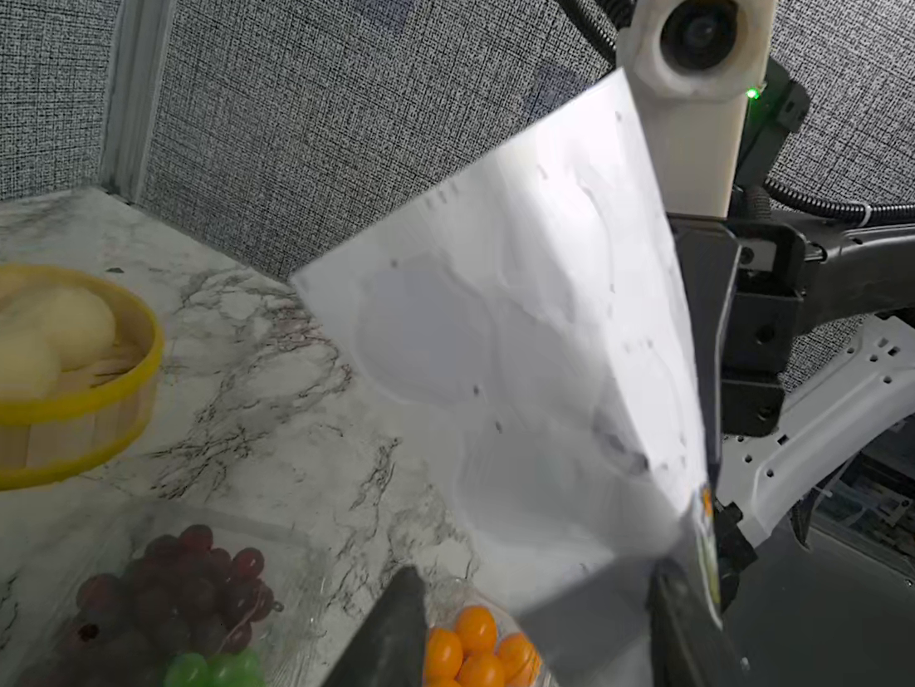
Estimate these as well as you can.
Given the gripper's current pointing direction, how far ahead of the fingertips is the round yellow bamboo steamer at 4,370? approx. 22.1 cm
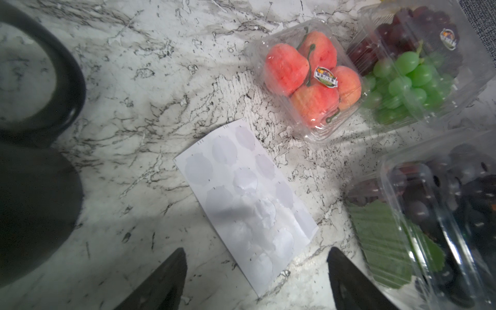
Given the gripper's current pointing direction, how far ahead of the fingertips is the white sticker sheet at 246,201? approx. 4.7 cm
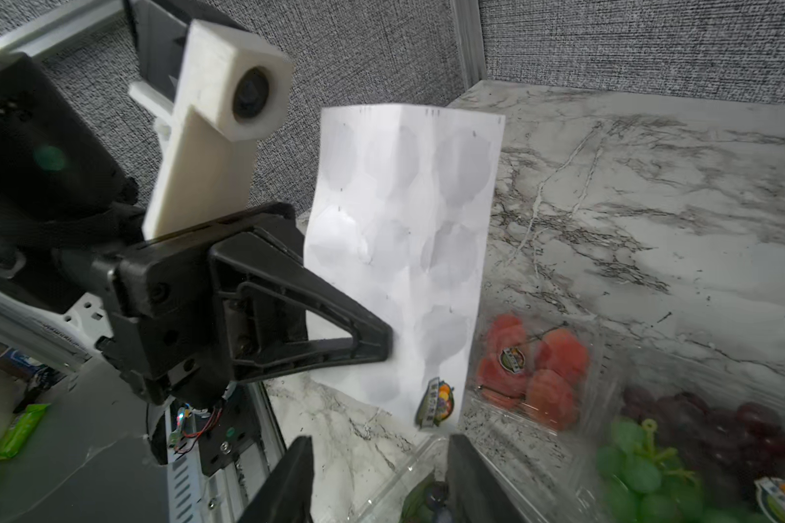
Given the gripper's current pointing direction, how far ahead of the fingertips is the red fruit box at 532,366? approx. 16.7 cm
